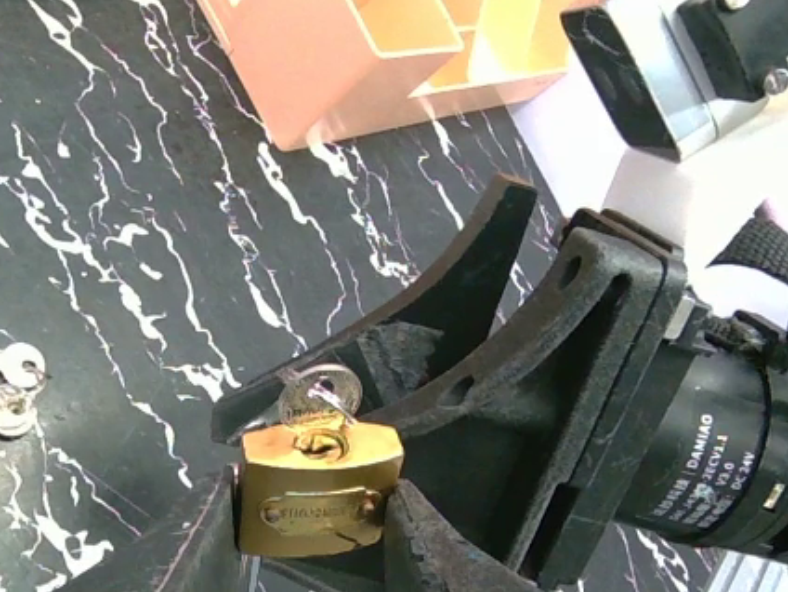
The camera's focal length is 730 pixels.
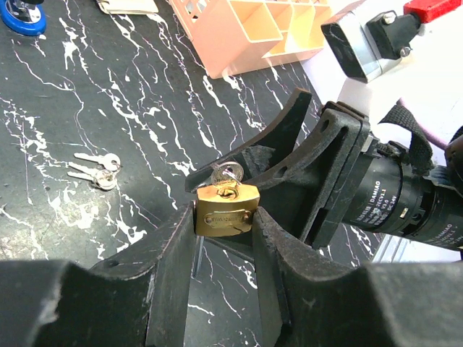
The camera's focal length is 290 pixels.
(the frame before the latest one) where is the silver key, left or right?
left
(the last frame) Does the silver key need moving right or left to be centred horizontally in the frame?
right
